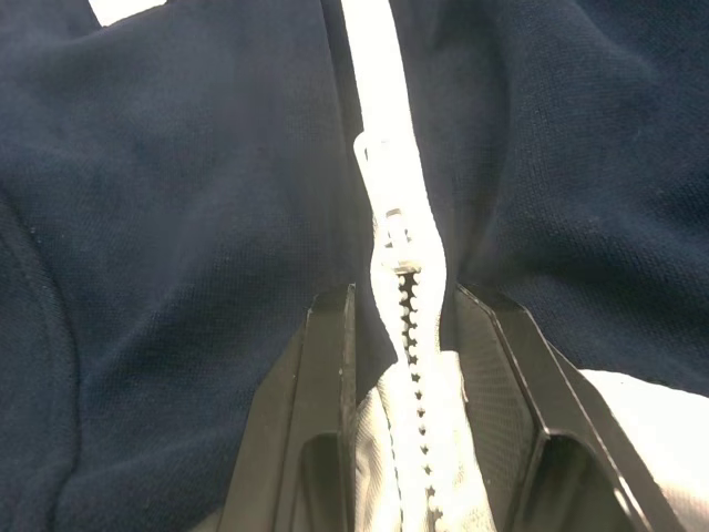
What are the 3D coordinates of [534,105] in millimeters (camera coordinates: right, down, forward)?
(37, -33, 89)

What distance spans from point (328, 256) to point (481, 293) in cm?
3.4

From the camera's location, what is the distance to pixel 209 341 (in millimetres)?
93

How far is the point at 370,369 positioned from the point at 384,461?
0.017 meters

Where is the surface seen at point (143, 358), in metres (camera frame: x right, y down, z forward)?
(-0.044, 0.019, 0.091)

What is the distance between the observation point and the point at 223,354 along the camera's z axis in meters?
0.093

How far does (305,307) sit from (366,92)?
5.3 centimetres

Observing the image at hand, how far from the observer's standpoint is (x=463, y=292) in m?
0.085

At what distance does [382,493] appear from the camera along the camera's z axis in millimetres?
79

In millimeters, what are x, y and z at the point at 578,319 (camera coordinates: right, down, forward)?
(44, 10, 86)

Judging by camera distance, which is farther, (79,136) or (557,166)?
(79,136)

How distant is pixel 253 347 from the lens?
9.3 cm

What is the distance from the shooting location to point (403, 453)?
82mm

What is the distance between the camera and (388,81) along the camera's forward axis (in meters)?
0.104

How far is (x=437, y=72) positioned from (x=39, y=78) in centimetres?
11.2

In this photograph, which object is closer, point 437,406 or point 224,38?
point 437,406

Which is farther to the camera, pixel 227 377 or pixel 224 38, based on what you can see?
pixel 224 38

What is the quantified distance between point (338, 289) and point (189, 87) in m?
0.077

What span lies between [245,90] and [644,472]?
11.4 centimetres

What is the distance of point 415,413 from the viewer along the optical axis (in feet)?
0.280

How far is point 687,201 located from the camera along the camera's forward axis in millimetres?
86
